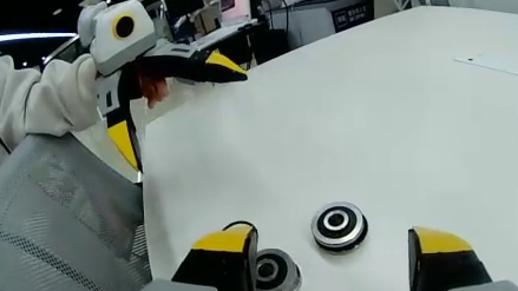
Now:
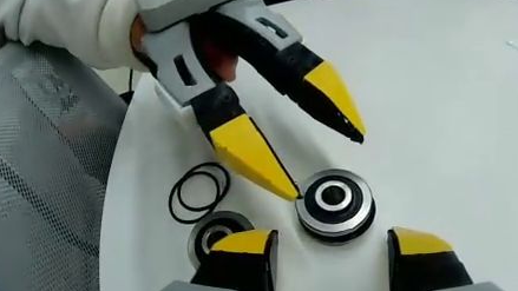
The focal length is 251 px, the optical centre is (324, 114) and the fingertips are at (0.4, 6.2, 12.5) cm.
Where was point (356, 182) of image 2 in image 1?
[351, 208]
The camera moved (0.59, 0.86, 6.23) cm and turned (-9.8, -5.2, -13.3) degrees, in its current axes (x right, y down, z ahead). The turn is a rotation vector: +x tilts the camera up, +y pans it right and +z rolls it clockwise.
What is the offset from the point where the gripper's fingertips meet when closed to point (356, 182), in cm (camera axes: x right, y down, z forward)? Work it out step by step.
Same point in image 1: (351, 208)
Lens distortion: too large to triangulate
Depth by eye ≈ 13.4 cm
Right of the camera = (x − centre x) × depth / focal length = (356 − 324) × 13.4 / 251 = 1.7 cm
Down from the camera = (y − centre y) × depth / focal length = (182 − 114) × 13.4 / 251 = 3.6 cm
From the fingertips = (right, down, depth) − fingertips = (1.7, 3.6, 13.4) − (0.4, 6.2, 12.5) = (1.3, -2.6, 0.9) cm
Between the fingers? no
